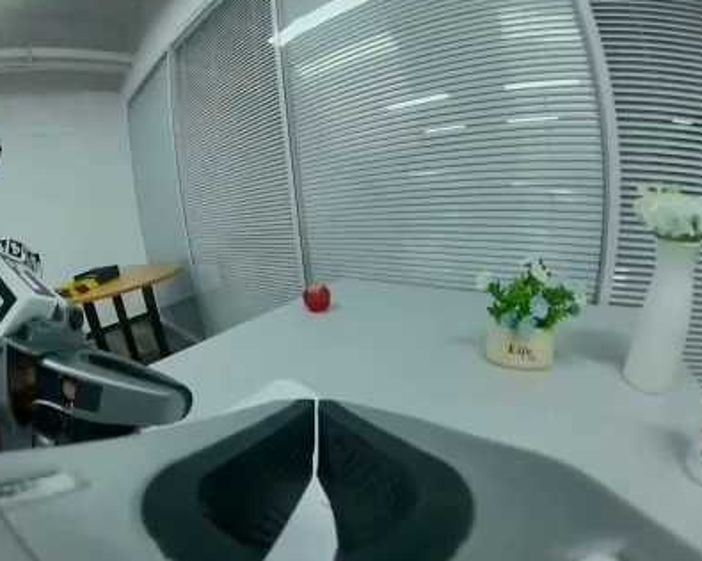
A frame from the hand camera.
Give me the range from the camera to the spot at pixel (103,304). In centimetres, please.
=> That's 210.2 cm.
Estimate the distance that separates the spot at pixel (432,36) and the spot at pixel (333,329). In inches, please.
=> My estimate is 37.4 in.
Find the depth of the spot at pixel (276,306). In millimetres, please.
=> Its depth is about 1378 mm.
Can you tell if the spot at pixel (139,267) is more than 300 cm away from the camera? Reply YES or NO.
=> NO
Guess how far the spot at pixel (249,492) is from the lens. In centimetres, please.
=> 6.5 cm.
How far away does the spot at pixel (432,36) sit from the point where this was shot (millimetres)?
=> The camera is 661 mm from the spot at pixel (432,36).
